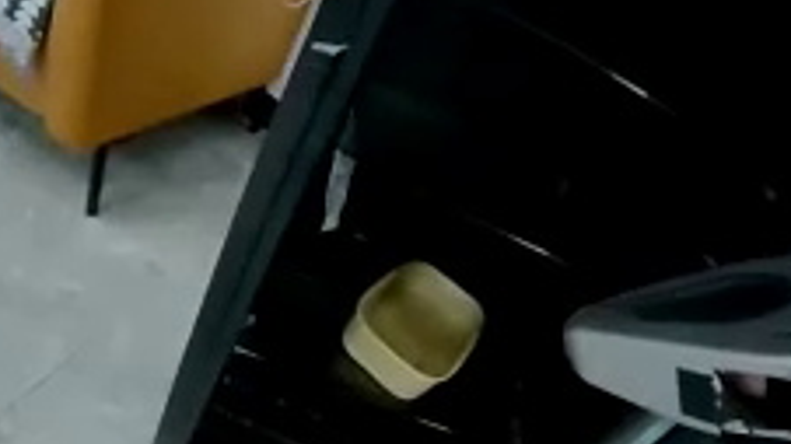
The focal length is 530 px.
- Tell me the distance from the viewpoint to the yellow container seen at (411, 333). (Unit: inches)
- roughly 21.3 inches
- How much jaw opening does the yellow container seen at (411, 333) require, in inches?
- roughly 4.7 inches
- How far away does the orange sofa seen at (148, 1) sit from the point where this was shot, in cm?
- roughly 67.2 centimetres
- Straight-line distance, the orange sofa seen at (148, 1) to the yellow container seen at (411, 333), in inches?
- roughly 21.9 inches
